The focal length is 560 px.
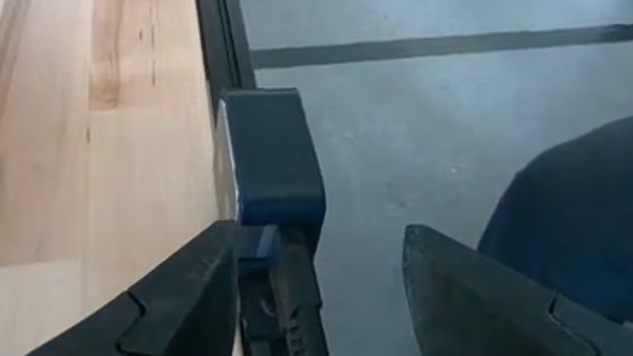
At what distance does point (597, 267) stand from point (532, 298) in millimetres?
570

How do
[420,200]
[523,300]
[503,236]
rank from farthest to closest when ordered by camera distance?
[420,200]
[503,236]
[523,300]

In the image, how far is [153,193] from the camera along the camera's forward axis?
0.204 m

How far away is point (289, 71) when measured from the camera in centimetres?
140.5

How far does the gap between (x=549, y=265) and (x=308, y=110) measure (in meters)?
0.811

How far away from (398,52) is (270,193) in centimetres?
140.5

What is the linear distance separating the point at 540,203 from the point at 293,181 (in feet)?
1.810

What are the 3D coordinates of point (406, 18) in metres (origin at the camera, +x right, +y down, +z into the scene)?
(0.250, -0.450, 1.574)

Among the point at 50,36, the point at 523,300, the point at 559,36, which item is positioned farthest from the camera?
the point at 559,36

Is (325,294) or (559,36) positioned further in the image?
(559,36)

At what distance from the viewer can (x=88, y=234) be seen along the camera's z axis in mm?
191

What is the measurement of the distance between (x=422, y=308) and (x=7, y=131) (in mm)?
188

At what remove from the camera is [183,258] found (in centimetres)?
8.8

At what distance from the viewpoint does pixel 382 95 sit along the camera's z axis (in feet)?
4.571

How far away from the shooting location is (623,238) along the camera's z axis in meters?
0.568

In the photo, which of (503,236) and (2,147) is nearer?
(2,147)

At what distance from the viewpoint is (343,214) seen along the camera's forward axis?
3.894 ft

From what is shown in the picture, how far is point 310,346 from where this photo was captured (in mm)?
140

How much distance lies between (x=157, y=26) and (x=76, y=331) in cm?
21.8

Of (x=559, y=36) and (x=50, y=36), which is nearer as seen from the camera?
(x=50, y=36)

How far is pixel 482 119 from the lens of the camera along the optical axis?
1.385 metres

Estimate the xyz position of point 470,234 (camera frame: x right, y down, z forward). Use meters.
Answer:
(0.316, 0.117, 1.192)

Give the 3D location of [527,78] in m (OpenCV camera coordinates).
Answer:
(0.544, -0.261, 1.489)
